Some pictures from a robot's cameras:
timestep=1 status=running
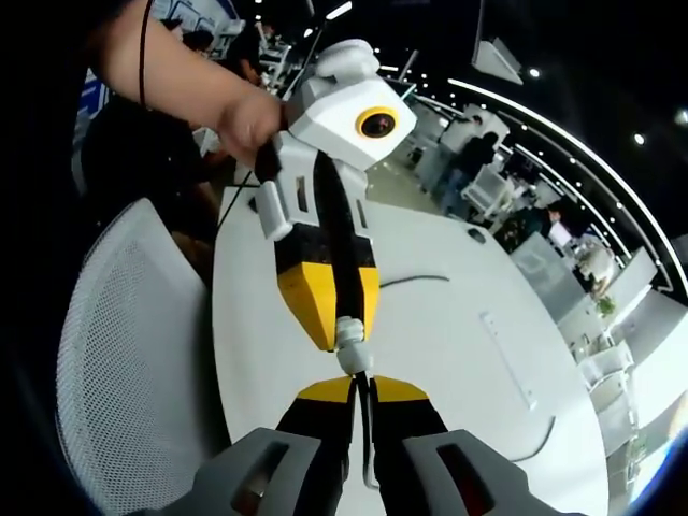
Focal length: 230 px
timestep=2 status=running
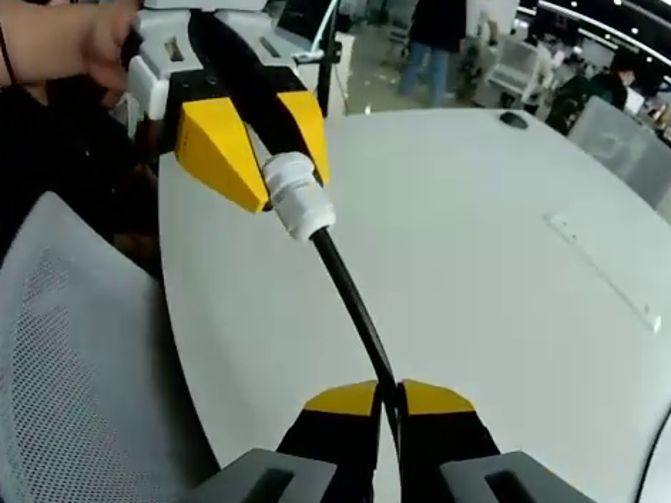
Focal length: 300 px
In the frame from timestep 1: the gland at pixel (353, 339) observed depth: 5 in
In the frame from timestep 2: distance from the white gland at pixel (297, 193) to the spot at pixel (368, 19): 219 in
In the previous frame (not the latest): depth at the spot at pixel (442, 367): 14 in
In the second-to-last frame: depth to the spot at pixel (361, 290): 5 in
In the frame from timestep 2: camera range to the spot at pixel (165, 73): 4 in
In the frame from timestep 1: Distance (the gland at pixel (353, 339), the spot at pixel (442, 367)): 13 in
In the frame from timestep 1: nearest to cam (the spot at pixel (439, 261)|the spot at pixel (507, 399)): The spot at pixel (507, 399)
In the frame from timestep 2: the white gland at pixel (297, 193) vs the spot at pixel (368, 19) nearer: The white gland at pixel (297, 193)
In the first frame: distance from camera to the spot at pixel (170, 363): 7 in
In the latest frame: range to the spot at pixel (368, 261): 14 in
